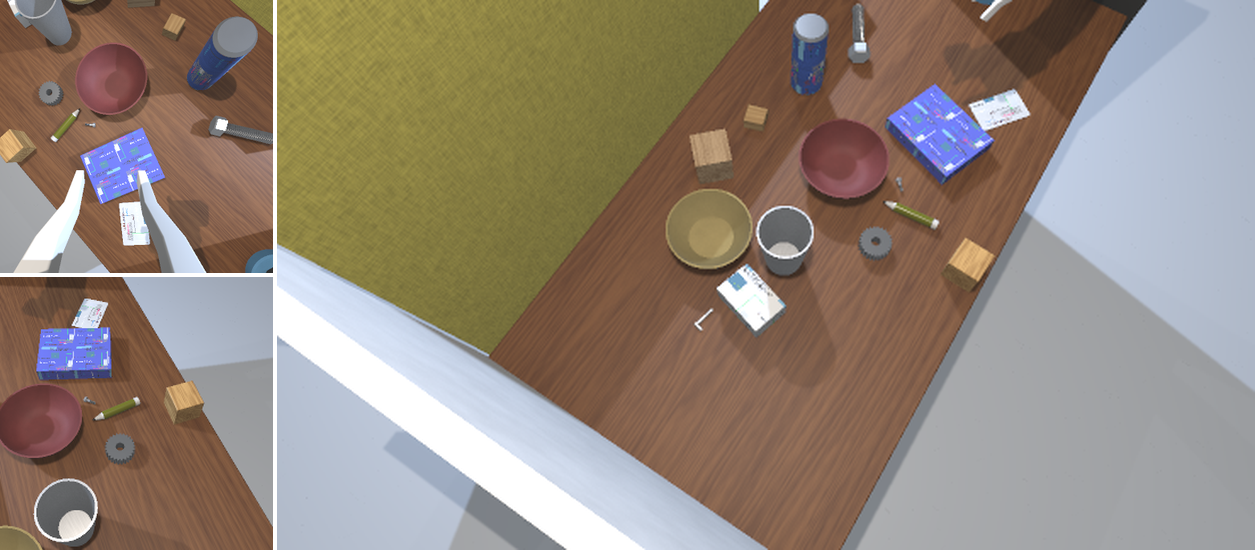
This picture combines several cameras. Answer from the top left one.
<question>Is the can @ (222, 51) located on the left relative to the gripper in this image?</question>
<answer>no</answer>
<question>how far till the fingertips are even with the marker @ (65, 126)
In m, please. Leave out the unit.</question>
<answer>0.265</answer>
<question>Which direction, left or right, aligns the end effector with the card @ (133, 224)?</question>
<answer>right</answer>
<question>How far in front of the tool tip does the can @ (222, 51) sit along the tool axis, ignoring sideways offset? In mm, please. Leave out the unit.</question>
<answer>176</answer>
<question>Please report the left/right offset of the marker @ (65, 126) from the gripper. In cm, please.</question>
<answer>9.7 left</answer>
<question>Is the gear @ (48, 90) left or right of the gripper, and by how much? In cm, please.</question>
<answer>13.5 left</answer>
